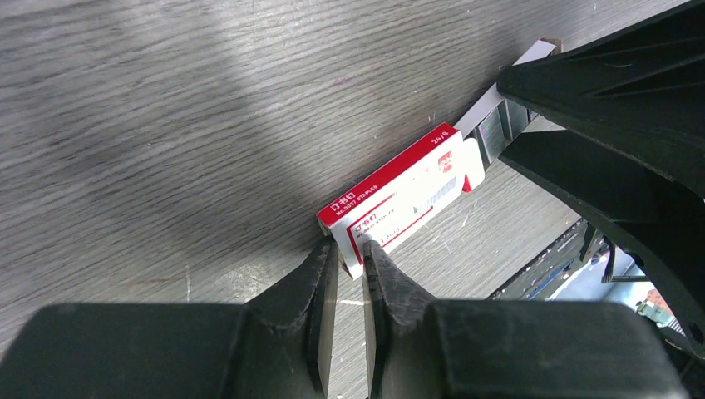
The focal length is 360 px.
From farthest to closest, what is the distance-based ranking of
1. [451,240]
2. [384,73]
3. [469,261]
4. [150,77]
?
[469,261] > [451,240] > [384,73] > [150,77]

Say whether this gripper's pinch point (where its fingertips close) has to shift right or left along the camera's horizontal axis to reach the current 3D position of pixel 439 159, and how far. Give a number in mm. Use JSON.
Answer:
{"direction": "right", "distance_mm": 38}

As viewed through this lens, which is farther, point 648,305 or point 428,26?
point 648,305

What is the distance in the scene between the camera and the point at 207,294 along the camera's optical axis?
0.409 ft

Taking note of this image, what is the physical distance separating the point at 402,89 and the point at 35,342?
0.409ft

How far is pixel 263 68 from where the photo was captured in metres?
0.099

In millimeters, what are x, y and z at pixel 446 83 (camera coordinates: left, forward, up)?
(-39, 146, 48)

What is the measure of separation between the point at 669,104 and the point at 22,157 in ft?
0.598

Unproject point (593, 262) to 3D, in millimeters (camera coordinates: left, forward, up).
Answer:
(-313, 461, -78)

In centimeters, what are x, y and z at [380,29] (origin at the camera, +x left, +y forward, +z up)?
(-0.9, 11.5, 5.6)

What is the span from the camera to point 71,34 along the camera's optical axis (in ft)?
0.238

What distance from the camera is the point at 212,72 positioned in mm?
92

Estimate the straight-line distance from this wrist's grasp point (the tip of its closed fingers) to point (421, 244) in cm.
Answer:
6.2

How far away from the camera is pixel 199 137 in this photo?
98 mm

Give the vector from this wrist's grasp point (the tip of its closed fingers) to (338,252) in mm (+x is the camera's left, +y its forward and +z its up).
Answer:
(3, -8, -2)

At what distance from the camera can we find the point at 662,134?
0.109m

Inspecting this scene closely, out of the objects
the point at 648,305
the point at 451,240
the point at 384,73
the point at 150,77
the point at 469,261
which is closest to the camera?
the point at 150,77

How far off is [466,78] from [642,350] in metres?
0.140

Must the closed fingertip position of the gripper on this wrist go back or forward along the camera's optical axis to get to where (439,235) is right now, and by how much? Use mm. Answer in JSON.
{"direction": "forward", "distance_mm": 54}

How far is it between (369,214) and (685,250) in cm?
12.2

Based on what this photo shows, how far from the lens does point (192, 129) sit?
0.095 meters

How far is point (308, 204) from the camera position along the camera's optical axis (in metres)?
0.133

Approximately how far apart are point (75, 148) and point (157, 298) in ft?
0.175

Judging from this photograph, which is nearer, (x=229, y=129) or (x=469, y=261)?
(x=229, y=129)

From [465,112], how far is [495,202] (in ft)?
0.281

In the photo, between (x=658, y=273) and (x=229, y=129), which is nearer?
(x=229, y=129)

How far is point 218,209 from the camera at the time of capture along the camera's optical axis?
0.366 ft
